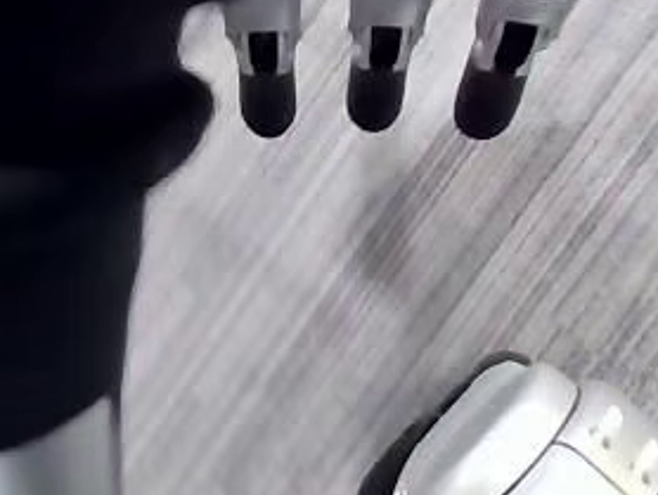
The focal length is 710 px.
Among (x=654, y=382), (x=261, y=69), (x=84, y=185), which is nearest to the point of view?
(x=84, y=185)

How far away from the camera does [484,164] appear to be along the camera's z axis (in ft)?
1.996

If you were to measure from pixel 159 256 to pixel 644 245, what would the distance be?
410 mm

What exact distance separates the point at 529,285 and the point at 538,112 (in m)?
0.142

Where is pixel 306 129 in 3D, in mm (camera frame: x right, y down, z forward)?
(-22, -107, 648)

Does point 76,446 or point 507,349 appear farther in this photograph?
point 507,349

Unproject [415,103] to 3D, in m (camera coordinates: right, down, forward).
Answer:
(0.073, -0.124, 0.629)

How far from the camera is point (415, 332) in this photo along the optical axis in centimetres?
60.1

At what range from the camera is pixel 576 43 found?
60.6 cm

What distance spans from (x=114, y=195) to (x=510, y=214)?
1.846 feet

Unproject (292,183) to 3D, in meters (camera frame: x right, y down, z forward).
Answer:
(-0.034, -0.057, 0.644)

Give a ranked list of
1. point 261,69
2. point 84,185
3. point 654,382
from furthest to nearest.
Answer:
point 654,382, point 261,69, point 84,185

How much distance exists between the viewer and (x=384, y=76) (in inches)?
7.28

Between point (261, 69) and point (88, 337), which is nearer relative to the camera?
point (88, 337)

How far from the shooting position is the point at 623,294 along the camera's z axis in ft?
1.868

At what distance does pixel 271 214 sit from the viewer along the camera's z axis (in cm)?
64.4

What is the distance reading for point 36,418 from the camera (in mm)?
63

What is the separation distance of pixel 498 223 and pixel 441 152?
0.077 metres

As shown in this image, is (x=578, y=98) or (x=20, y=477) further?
(x=578, y=98)

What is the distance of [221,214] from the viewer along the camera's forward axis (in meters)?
0.655

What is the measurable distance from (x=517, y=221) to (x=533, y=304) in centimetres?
6.8

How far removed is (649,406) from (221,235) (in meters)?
0.373

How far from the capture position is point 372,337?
60.8 centimetres
